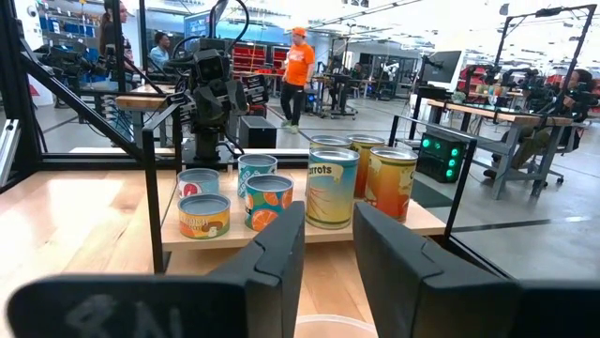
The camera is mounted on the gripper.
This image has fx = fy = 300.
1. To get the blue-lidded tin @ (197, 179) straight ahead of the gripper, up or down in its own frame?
Down.
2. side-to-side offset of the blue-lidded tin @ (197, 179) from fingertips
173mm left.
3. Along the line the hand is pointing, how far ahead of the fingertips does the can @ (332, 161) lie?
269mm.
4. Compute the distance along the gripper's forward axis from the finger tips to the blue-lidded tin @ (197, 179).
343mm.
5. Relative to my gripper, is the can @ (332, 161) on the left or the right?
Right.
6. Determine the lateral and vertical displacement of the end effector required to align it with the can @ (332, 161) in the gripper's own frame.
31mm right and 70mm down.
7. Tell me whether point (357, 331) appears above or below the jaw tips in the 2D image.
Below.
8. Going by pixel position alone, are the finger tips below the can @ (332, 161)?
Yes.
